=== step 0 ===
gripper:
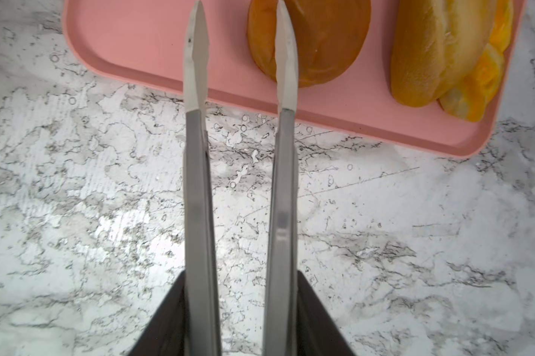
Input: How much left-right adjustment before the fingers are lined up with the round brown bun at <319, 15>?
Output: right: 0.051 m
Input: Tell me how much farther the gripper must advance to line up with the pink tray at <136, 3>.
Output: 0.154 m
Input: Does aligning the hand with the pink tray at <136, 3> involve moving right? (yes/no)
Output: no
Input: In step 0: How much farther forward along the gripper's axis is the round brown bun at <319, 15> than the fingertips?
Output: 0.115 m
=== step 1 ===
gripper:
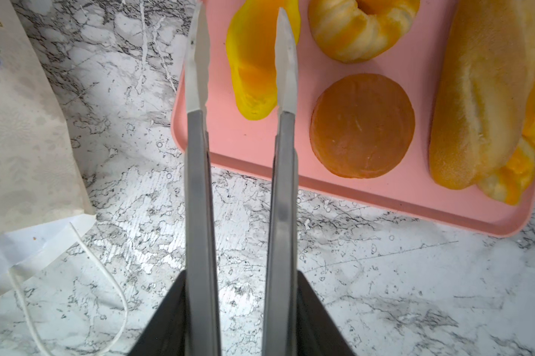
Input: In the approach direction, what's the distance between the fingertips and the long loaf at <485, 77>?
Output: 0.156 m
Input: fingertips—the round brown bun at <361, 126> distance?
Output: 0.169 m
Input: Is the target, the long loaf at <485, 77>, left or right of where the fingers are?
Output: right
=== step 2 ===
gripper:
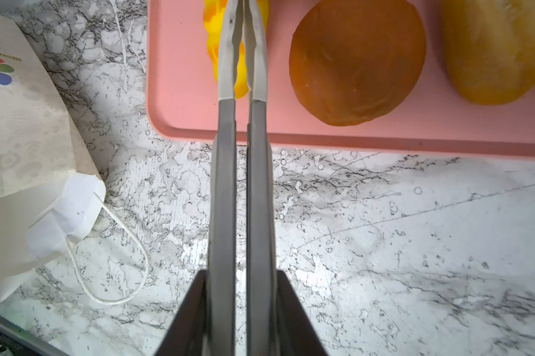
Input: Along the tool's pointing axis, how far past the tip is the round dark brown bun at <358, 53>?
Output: 0.112 m
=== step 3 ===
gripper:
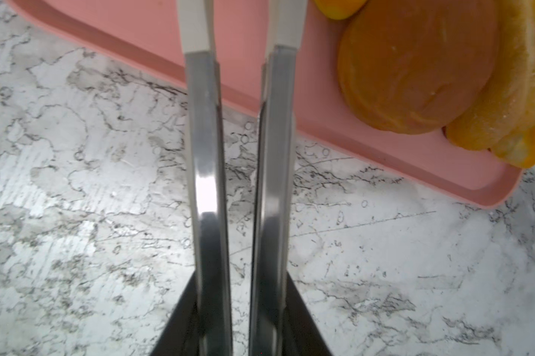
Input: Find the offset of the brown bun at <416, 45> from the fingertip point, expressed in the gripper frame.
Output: right: 0.089 m, up: 0.071 m, forward: 0.071 m
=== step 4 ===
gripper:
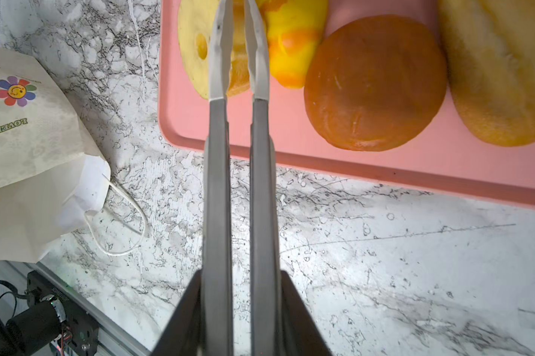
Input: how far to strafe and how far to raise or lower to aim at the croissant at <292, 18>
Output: right: 0.041 m, up: 0.080 m
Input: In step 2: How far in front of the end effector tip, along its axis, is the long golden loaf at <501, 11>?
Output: 0.097 m
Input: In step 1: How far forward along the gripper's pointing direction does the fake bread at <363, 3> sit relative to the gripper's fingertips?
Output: 0.195 m
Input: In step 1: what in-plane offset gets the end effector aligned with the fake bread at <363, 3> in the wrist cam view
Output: right: 0.112 m, up: 0.090 m
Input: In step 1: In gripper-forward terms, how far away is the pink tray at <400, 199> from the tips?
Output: 0.148 m
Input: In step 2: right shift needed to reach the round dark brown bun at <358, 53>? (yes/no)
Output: yes
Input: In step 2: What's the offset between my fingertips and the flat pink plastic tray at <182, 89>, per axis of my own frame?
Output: left: 0.059 m, up: 0.016 m, forward: 0.194 m
